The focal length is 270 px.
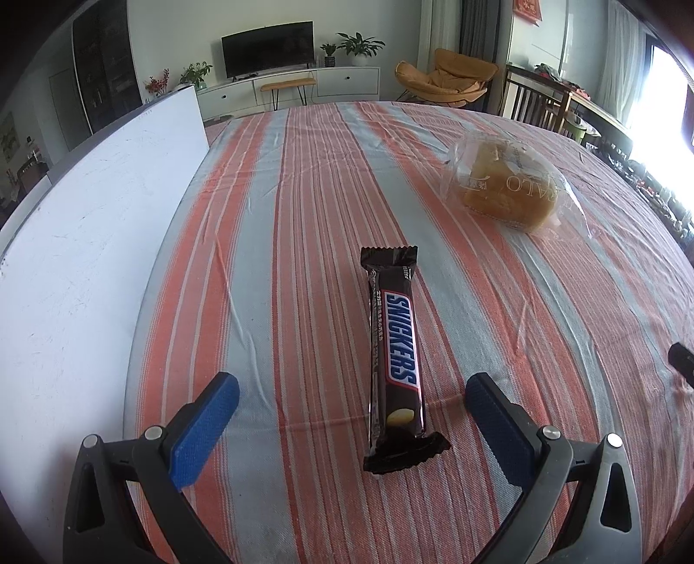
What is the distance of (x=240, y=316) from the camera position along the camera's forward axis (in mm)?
135

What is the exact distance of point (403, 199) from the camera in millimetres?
198

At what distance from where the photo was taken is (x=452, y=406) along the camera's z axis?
4.20 inches

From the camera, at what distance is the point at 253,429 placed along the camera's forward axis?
10.1 cm

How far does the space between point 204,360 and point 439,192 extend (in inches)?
8.32

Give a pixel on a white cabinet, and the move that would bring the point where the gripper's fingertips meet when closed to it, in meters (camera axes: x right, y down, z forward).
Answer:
(338, 84), offset (-0.109, -2.104, 1.849)

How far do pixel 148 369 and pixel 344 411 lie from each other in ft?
0.364

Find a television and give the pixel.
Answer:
(268, 50)

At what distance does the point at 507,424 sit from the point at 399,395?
39 millimetres

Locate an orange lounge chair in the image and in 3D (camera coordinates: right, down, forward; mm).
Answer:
(447, 78), at (776, -1741, 1480)

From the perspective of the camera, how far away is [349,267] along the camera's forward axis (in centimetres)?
15.5

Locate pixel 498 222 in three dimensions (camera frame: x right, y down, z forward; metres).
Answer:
(0.120, -0.061, 0.186)

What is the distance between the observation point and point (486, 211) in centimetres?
17.7

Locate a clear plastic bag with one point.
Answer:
[508,187]

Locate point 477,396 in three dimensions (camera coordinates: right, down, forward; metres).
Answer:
(0.052, 0.040, 0.095)

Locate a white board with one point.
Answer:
[87,243]

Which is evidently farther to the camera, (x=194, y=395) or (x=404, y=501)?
(x=194, y=395)

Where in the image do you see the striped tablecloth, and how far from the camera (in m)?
(304, 217), 0.184 m

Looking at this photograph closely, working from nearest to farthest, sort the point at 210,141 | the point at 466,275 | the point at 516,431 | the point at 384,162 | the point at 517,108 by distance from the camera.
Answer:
1. the point at 516,431
2. the point at 466,275
3. the point at 384,162
4. the point at 210,141
5. the point at 517,108

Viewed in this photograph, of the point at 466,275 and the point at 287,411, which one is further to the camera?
the point at 466,275

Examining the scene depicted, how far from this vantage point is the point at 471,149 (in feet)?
0.566

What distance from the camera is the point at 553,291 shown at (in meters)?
0.144

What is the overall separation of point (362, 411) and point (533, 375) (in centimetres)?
9.2
